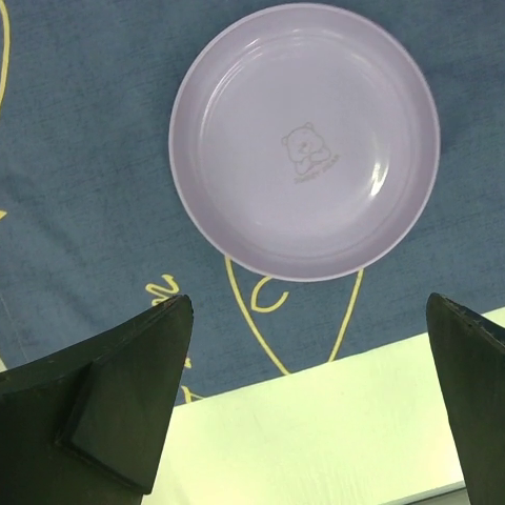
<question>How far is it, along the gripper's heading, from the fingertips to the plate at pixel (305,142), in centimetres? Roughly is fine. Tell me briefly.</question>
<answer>Still 19 centimetres.</answer>
